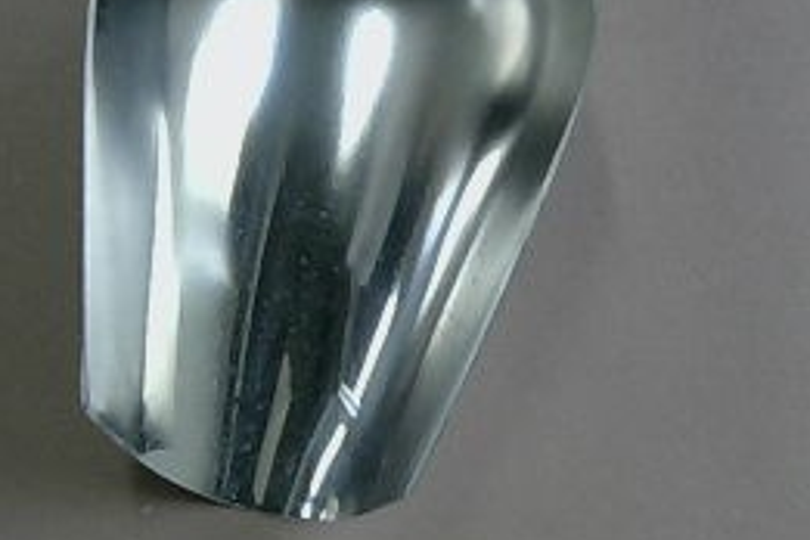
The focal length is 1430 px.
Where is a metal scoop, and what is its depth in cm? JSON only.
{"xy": [330, 169], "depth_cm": 28.4}
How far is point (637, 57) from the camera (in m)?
0.308
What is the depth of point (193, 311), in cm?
28.4
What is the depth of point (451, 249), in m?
0.278
